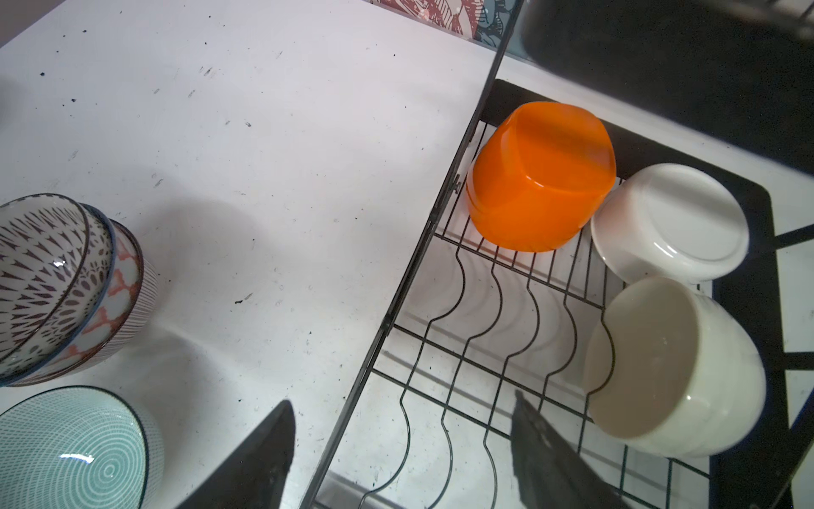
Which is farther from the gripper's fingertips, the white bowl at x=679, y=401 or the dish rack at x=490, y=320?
the dish rack
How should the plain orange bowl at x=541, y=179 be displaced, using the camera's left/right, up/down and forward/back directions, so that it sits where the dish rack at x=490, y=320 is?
left 20 mm, down 112 mm and forward 59 mm
